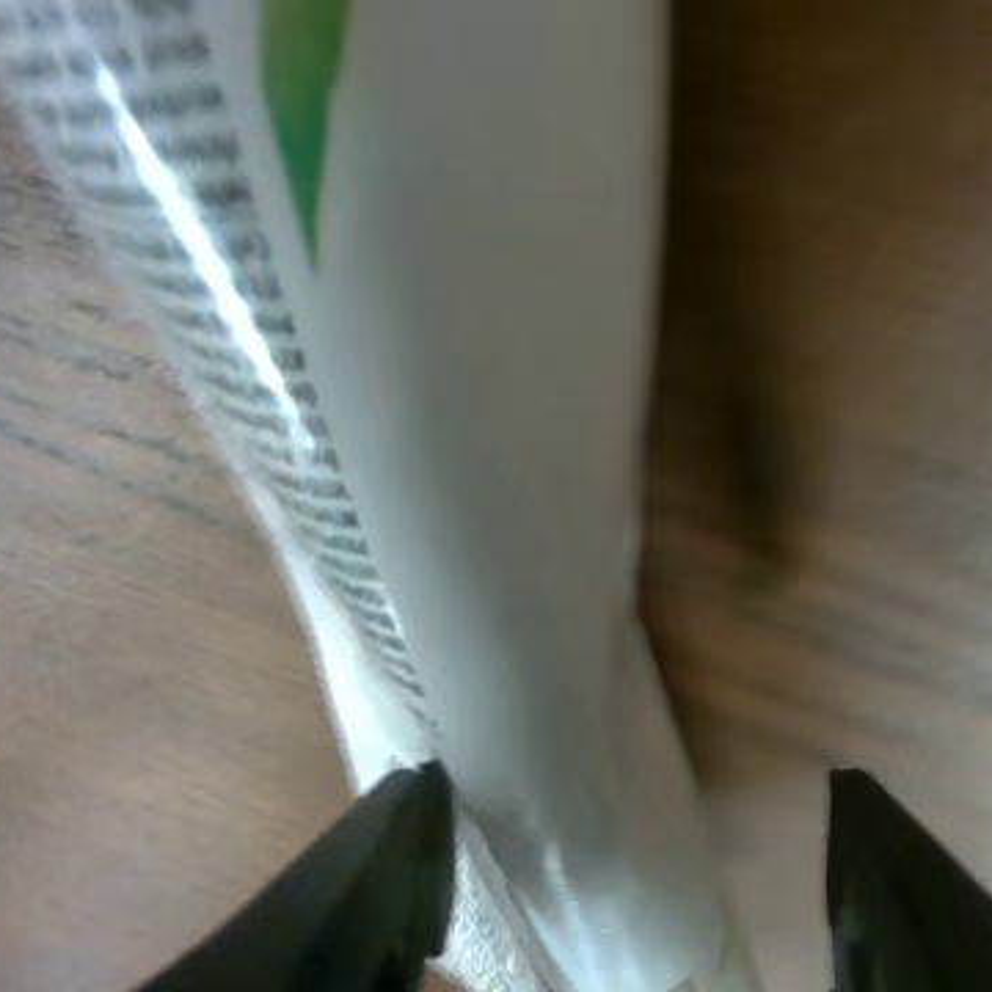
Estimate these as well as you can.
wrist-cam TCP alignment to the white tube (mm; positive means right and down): (-18, -51)
